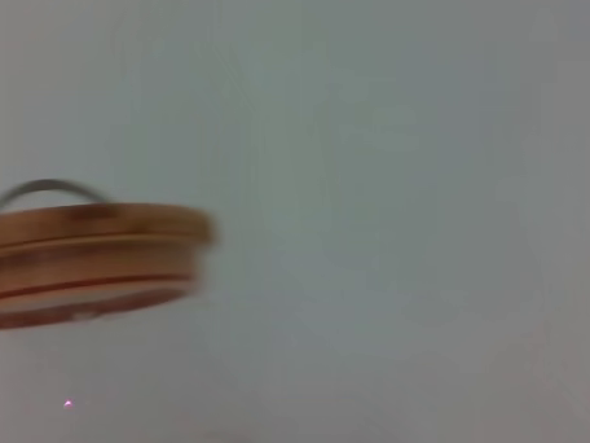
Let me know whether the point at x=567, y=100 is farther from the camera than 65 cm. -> nope
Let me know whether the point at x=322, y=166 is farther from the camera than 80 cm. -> nope
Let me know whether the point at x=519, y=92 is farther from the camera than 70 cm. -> nope
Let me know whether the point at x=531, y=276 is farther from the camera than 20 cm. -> yep
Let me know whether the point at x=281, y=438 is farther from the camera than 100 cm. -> nope
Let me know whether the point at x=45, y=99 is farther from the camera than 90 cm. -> nope
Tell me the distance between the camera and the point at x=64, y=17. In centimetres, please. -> 49.6
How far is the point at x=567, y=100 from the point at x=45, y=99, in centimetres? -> 31.9
